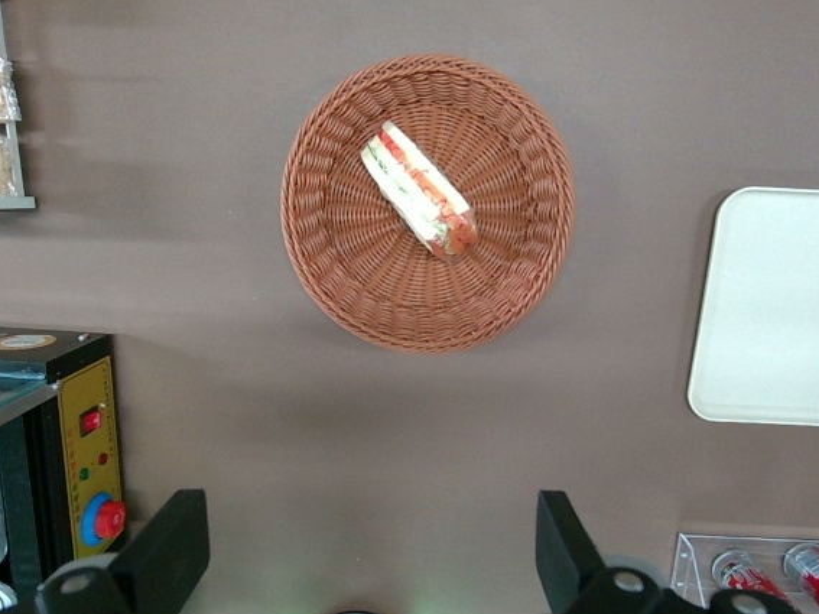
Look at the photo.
Query: Which is the shorter object by length in real life, the round reddish-brown basket seen at (343, 276) or the sandwich?
A: the round reddish-brown basket B: the sandwich
Result: B
Query: In the camera's frame, what displacement brings the round reddish-brown basket seen at (343, 276) to where the sandwich seen at (418, 189) is? Give left/right, up/down and forward/back.
A: left 8.2cm, down 7.1cm, back 9.9cm B: left 8.2cm, up 7.1cm, back 9.9cm C: right 8.2cm, up 7.1cm, back 9.9cm D: right 8.2cm, down 7.1cm, back 9.9cm
Result: C
Query: In terms of the image's left and right, which way does the cream tray seen at (790, 307) go to reach the round reddish-brown basket seen at (343, 276)?
A: right B: left
Result: B
